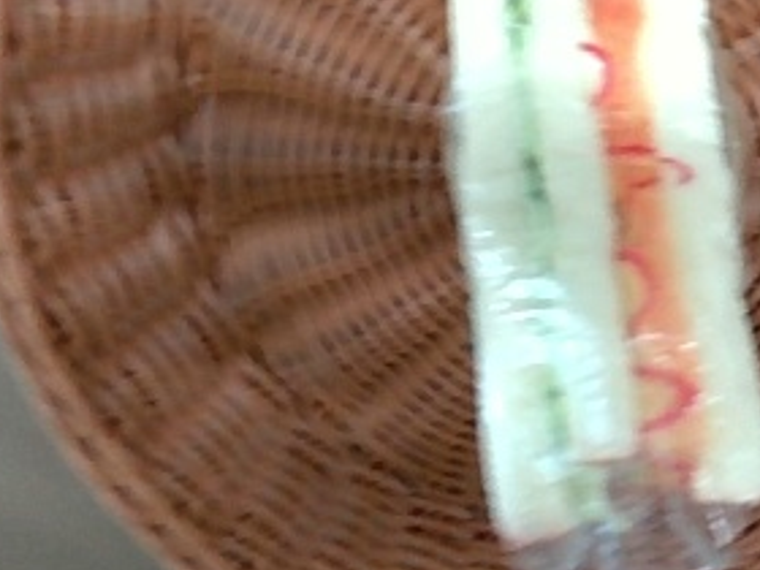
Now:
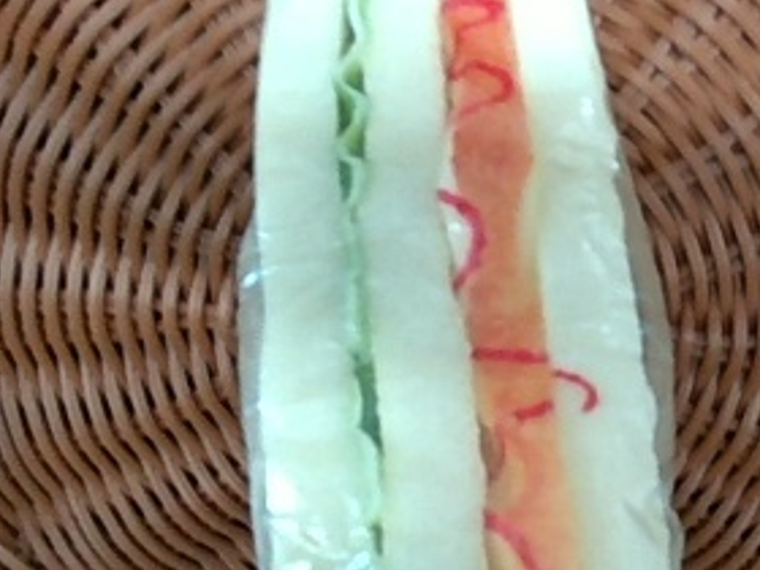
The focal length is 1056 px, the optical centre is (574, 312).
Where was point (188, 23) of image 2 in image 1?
out of view
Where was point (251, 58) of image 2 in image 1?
out of view
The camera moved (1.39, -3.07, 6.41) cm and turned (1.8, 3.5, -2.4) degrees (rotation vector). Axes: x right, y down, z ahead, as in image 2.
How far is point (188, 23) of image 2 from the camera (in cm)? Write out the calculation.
Match in image 1: out of view, so can't triangulate
Estimated depth ~ 19.2 cm
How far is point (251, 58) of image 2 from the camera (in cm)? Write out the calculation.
Match in image 1: out of view, so can't triangulate
Estimated depth ~ 19.4 cm
